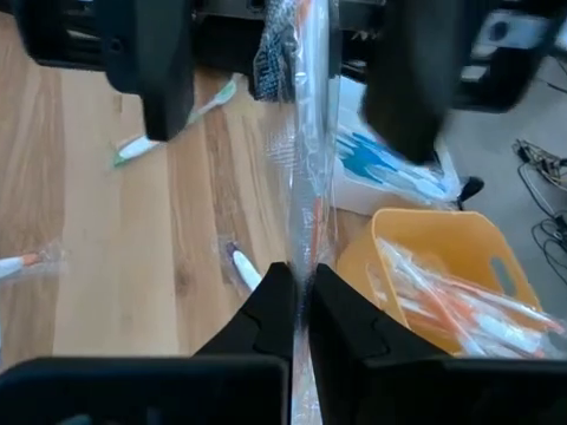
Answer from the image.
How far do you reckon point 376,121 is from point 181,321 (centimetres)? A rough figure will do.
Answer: 26 centimetres
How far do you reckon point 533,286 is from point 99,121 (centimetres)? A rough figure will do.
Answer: 244 centimetres
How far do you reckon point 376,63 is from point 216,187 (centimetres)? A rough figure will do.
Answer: 30 centimetres
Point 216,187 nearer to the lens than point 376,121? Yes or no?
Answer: no
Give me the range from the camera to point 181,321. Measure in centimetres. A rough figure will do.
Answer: 30 centimetres
